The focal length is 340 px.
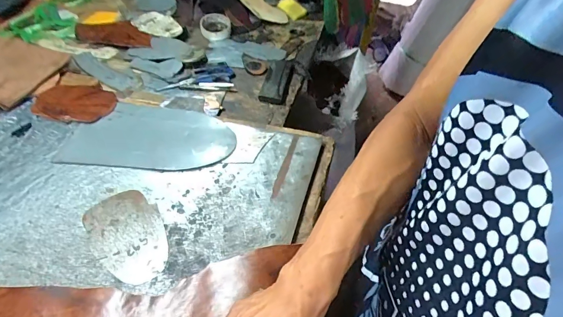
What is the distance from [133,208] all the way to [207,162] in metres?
0.136

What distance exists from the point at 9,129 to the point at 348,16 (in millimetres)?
944

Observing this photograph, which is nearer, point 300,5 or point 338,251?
point 338,251

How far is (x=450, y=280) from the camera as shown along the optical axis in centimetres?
27.6

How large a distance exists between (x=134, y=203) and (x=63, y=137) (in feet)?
0.743

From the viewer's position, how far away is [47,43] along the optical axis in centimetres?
85.5

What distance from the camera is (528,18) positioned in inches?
7.94

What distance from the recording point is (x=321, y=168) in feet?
1.855

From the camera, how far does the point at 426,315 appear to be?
0.972 ft

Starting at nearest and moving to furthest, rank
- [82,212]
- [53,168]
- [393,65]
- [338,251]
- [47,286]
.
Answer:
[338,251] < [47,286] < [82,212] < [53,168] < [393,65]

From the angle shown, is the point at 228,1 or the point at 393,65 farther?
the point at 393,65

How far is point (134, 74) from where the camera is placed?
79.1 centimetres

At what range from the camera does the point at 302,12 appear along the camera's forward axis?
1076 mm

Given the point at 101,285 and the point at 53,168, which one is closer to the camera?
the point at 101,285

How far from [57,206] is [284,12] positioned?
0.832m

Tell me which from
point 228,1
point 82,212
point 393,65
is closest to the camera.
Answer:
point 82,212

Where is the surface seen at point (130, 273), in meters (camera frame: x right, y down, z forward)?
(-0.200, 0.152, 0.450)

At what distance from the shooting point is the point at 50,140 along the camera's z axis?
2.026 ft

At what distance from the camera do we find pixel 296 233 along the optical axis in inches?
19.10

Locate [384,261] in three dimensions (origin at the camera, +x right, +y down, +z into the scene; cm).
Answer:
(11.7, 11.7, 38.5)

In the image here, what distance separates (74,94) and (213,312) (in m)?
0.545

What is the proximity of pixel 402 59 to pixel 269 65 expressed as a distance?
152.9 cm

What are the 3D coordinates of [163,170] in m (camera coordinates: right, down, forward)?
(-0.196, 0.019, 0.566)
